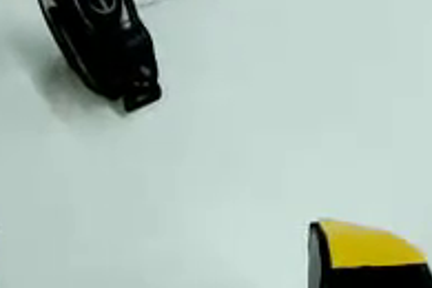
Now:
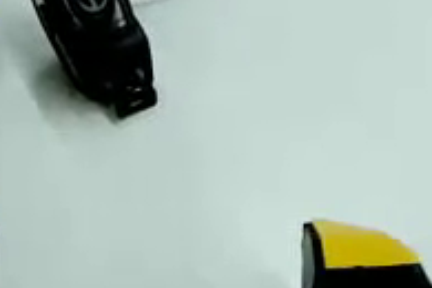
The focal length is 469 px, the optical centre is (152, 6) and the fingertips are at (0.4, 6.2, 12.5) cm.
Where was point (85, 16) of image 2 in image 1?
[96, 18]
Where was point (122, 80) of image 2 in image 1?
[129, 77]
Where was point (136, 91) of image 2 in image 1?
[143, 86]
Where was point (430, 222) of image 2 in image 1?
[430, 220]
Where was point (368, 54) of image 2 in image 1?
[354, 53]
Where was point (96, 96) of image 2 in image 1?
[105, 91]
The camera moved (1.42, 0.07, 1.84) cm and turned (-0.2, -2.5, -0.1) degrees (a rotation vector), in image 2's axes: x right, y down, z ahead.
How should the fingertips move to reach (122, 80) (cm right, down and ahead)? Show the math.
In image 1: (129, 77)
Lens distortion: small
Without the rotation = (129, 77) rotated by (0.2, 2.5, 0.1) degrees = (149, 75)
Shift in x = 149 - 122 = 27 px
Pixels from centre = 149 - 152 = -3 px
Depth = (focal length * move right - pixels from centre * move ahead) / shift = (469 * 1.42 - (-3) * 1.84) / 27 = (665.98 - (-5.52)) / 27 = 671.5 / 27 = 24.9 cm
Right of the camera = (x - centre x) * depth / focal length = (122 - 152) * 24.9 / 469 = -1.6 cm
Down from the camera = (y - centre y) * depth / focal length = (80 - 6) * 24.9 / 469 = 3.9 cm
From the fingertips = (right, down, depth) - fingertips = (-1.6, 3.9, 24.9) - (0.4, 6.2, 12.5) = (-2.0, -2.3, 12.4) cm
Is that point where the fingertips would close? no
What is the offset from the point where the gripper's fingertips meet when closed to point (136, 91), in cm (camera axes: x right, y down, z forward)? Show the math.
In image 1: (143, 86)
Lens distortion: small
Without the rotation = (143, 86) rotated by (0.2, 2.5, 0.1) degrees = (163, 84)
Shift in x = 163 - 136 = 27 px
Pixels from centre = 163 - 152 = 11 px
Depth = (focal length * move right - pixels from centre * move ahead) / shift = (469 * 1.42 - 11 * 1.84) / 27 = (665.98 - 20.24) / 27 = 645.74 / 27 = 23.9 cm
Right of the camera = (x - centre x) * depth / focal length = (136 - 152) * 23.9 / 469 = -0.8 cm
Down from the camera = (y - centre y) * depth / focal length = (91 - 6) * 23.9 / 469 = 4.3 cm
From the fingertips = (right, down, depth) - fingertips = (-0.8, 4.3, 23.9) - (0.4, 6.2, 12.5) = (-1.2, -1.9, 11.4) cm
Is that point where the fingertips would close? no
